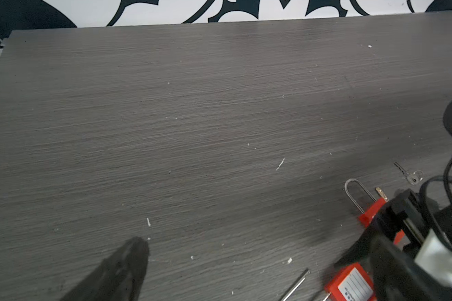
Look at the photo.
<question>side-to-side offset of the small silver key seen at (410, 175) from fingertips
I need it in cm. Roughly is fine. Count left as positive.</question>
<answer>-24</answer>
<question>How far is it, along the gripper's heading, from the fingertips to the small silver key seen at (410, 175)? I need it in cm. Roughly is fine.</question>
<answer>22</answer>
